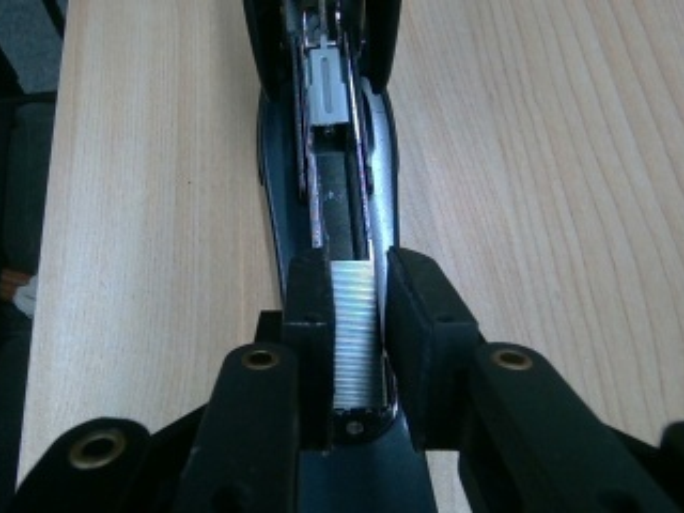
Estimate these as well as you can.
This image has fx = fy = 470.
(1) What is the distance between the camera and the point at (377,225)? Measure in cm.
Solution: 16 centimetres
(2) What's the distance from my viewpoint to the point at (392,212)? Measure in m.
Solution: 0.16 metres
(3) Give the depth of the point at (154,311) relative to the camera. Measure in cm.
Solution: 17 centimetres
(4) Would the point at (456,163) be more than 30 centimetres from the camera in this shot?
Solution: no
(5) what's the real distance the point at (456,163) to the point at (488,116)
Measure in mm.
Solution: 27 millimetres
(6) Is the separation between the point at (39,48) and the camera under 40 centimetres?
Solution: no
